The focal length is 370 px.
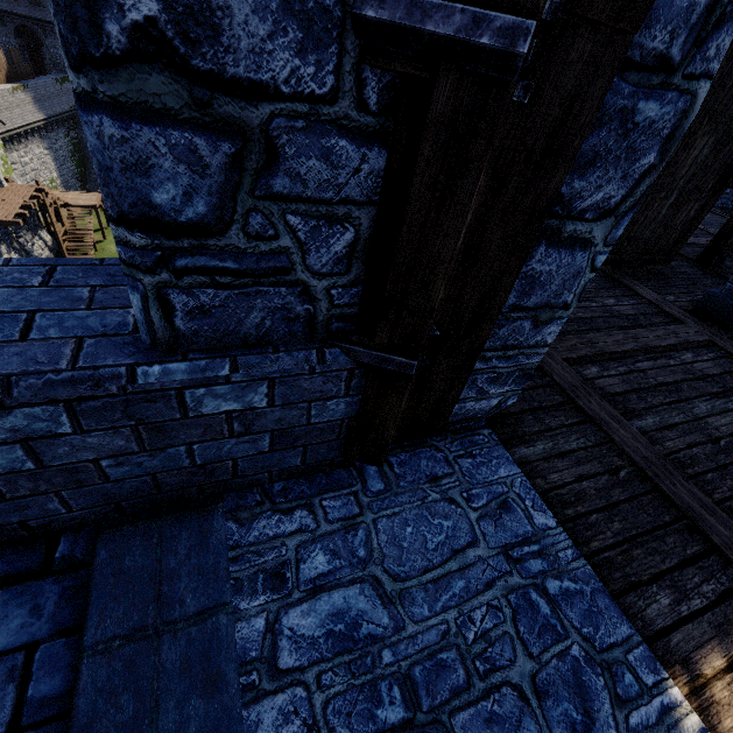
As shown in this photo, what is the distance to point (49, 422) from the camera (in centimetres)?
144

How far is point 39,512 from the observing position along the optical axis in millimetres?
1749

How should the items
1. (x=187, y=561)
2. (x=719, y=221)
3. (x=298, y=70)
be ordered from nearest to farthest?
1. (x=298, y=70)
2. (x=187, y=561)
3. (x=719, y=221)

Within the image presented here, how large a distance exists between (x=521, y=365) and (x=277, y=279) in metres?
1.77

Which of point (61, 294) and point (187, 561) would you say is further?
point (187, 561)

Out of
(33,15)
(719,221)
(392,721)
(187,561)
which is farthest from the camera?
(33,15)

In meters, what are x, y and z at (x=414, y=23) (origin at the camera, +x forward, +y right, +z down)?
(1.01, 0.13, -0.92)

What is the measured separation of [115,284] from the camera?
72.1 inches

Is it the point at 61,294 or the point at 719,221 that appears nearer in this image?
the point at 61,294

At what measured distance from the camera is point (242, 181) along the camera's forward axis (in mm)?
1208

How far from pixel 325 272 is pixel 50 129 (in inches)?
1945

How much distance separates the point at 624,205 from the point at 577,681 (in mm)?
2322

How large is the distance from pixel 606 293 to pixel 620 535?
4146mm

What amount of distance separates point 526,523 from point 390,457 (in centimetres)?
94

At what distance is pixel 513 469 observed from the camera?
2664mm

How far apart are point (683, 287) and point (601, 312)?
102 inches

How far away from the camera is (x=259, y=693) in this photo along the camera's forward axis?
5.08 ft

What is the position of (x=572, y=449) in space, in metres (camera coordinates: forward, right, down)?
(2.98, 1.65, 0.66)

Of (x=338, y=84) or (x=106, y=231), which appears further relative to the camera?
(x=106, y=231)

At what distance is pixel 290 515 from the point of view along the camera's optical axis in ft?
7.00

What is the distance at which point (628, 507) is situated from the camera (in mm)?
2635

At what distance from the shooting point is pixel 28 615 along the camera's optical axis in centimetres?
163

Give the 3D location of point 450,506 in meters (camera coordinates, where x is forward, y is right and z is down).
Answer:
(2.35, 0.53, 0.89)
